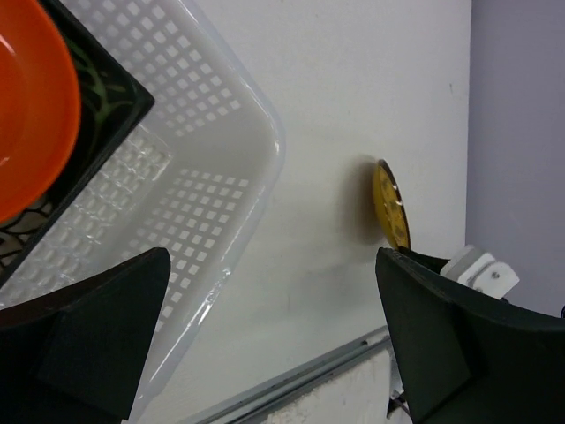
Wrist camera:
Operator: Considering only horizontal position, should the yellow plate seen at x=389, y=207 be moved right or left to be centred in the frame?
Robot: left
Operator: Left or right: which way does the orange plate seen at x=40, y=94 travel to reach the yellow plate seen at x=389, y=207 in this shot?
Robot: right
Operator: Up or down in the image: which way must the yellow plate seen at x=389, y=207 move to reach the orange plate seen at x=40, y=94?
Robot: up
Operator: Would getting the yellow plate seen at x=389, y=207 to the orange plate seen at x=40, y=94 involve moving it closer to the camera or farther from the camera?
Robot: closer
